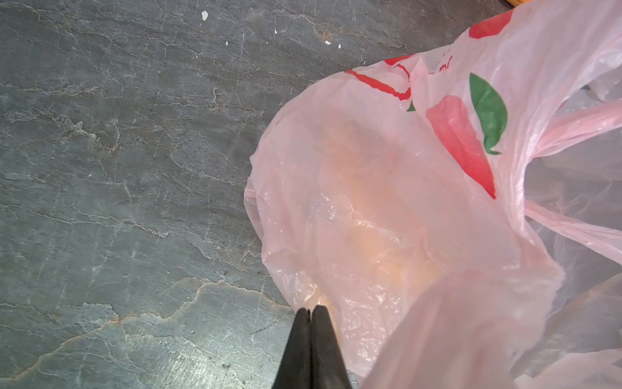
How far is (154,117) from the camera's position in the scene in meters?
0.221

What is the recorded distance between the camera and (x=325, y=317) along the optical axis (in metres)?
0.088

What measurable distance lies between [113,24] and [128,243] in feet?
0.621

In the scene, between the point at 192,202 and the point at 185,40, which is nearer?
the point at 192,202

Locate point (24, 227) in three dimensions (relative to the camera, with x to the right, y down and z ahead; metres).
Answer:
(-0.216, 0.023, 0.187)

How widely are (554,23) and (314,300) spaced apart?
6.99 inches

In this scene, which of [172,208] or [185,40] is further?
[185,40]

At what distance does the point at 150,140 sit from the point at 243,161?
81mm

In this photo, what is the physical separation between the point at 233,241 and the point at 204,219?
1.22 inches

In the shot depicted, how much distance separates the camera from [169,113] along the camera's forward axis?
0.225 m

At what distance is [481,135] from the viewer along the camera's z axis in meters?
0.106

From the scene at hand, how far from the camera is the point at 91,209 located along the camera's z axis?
199mm

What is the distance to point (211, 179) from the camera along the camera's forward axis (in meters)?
0.225

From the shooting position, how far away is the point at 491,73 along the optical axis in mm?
103

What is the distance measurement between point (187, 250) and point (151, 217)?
0.128 ft

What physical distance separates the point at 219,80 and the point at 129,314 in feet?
0.672

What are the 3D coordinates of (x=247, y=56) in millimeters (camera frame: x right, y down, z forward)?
(-66, -134, 252)

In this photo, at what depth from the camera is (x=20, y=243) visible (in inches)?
7.29

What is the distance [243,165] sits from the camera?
0.234 metres

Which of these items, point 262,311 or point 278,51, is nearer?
point 262,311

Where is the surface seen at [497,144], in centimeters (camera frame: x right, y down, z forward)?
(7.7, -2.0, 10.1)
